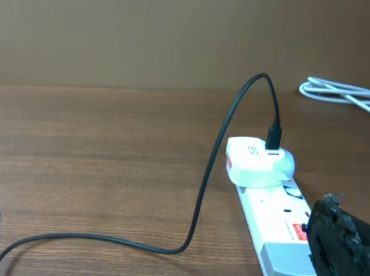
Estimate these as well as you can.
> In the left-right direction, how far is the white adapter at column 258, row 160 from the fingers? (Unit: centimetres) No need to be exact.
Estimate: 11 centimetres to the right.
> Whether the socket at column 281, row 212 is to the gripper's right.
Yes.
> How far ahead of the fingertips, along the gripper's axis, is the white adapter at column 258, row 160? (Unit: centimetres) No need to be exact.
About 21 centimetres.
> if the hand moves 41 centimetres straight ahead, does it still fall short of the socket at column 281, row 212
No.
